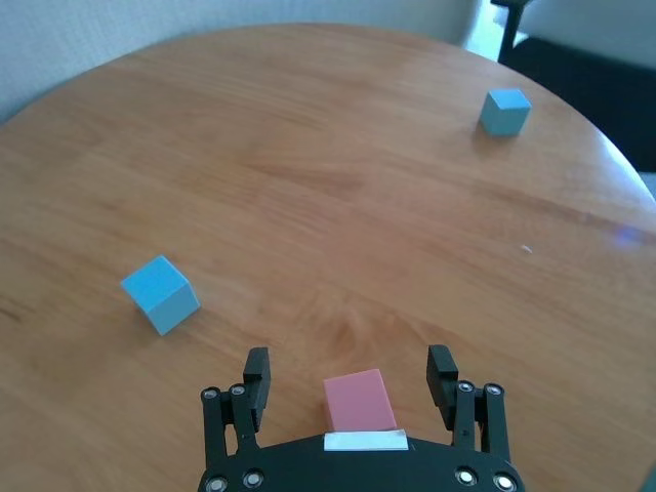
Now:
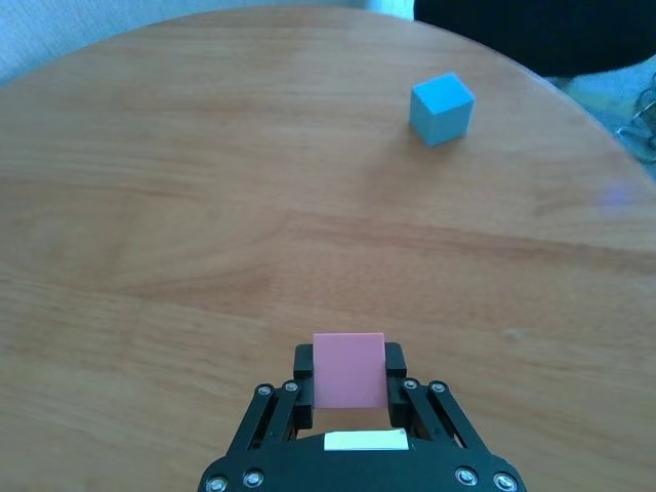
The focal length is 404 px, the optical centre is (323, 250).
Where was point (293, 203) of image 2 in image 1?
[386, 146]
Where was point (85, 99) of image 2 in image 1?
[244, 56]
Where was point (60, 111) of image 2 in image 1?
[225, 58]
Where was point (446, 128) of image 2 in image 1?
[506, 124]
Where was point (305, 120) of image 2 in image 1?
[403, 102]
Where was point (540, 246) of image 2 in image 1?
[558, 208]
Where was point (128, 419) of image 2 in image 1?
[249, 236]
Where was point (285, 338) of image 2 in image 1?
[366, 217]
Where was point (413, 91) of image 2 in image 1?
[488, 95]
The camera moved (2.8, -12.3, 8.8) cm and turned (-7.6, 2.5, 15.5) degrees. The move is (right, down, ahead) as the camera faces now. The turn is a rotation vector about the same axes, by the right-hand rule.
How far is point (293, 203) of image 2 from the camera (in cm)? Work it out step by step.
Match in image 1: (386, 146)
Lens distortion: small
With the camera's turn undone = (386, 146) rotated by (7.6, -2.5, -15.5) degrees = (332, 76)
Parallax in y = 76 - 203 = -127 px
Pixels from centre = 76 - 250 = -174 px
Depth = (focal length * move down - pixels from centre * move ahead) / parallax = (404 * (-12.3) - (-174) * 8.8) / (-127) = (-4969.2 - (-1531.2)) / (-127) = -3438 / (-127) = 27.1 cm
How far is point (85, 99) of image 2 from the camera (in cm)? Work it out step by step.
Match in image 1: (244, 56)
Lens distortion: small
With the camera's turn undone = (244, 56) rotated by (7.6, -2.5, -15.5) degrees = (158, 17)
Parallax in y = 17 - 99 = -82 px
Pixels from centre = 17 - 250 = -233 px
Depth = (focal length * move down - pixels from centre * move ahead) / parallax = (404 * (-12.3) - (-233) * 8.8) / (-82) = (-4969.2 - (-2050.4)) / (-82) = -2918.8 / (-82) = 35.6 cm
